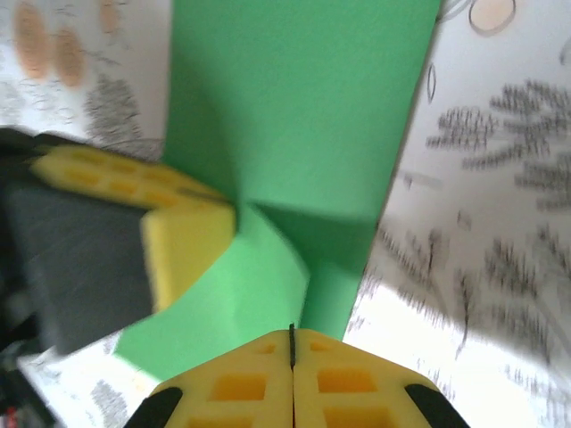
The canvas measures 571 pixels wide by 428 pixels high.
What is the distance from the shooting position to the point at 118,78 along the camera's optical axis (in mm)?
158

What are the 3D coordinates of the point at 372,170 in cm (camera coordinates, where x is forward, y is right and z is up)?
(10.1, 2.4, 1.2)

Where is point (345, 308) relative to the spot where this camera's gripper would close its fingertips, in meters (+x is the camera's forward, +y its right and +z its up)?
(0.023, 0.018, 0.004)

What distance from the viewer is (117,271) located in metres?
0.100

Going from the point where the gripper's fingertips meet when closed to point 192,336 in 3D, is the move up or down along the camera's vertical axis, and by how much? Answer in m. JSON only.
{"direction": "down", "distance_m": 0.023}

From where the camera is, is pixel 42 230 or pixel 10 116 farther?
pixel 10 116

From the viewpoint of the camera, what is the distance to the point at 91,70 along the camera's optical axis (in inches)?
6.65

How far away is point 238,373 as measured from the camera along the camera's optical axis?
0.070 m

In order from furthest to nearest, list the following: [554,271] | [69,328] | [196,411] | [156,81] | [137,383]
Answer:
[137,383] > [156,81] > [69,328] > [554,271] > [196,411]

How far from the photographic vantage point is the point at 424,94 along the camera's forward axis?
8.9 cm

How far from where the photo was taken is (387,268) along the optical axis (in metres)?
0.105

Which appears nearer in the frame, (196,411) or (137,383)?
(196,411)

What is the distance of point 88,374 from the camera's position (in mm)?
257

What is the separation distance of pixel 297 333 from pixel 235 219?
0.061 m

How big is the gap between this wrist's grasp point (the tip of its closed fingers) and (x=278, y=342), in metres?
0.014

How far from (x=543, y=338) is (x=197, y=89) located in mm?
134

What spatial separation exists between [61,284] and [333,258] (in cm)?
8.1

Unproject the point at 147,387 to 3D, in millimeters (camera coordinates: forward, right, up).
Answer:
(209, -85, -105)

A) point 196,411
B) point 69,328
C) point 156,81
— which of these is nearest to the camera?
point 196,411

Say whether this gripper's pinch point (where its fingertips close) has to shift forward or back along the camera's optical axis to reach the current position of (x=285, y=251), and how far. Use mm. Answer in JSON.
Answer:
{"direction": "forward", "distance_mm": 32}

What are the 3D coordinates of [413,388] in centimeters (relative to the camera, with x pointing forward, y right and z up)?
(6.2, 2.2, -3.1)

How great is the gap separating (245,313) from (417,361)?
0.068m

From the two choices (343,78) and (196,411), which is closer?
(196,411)

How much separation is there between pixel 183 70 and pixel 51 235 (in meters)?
0.078

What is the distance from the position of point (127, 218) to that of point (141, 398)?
0.175 metres

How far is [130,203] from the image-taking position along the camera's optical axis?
0.321 ft

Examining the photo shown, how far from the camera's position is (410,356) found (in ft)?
0.351
